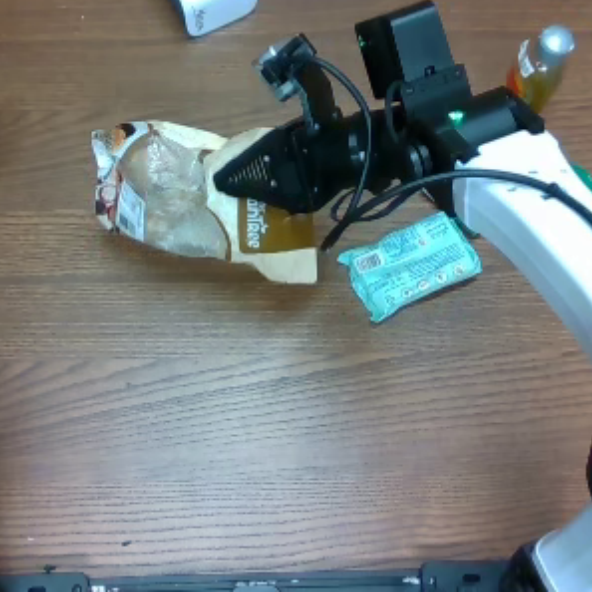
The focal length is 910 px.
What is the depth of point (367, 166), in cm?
69.6
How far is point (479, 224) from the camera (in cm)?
58.5
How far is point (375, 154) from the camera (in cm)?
68.8
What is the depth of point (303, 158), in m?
0.700
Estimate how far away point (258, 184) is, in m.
0.782
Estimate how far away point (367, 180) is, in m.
0.707
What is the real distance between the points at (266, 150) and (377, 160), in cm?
9.3
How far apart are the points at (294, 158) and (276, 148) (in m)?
0.034
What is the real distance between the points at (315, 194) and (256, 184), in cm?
8.7
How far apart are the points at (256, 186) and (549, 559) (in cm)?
36.2
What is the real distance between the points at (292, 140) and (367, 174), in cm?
6.5
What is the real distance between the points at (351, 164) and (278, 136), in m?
0.064
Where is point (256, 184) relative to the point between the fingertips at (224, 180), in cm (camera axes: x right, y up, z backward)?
2.7, -0.4, 0.6
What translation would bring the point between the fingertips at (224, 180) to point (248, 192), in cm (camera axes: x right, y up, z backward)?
2.0, -1.1, 2.0
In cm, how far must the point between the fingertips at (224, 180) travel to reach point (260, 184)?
3.2
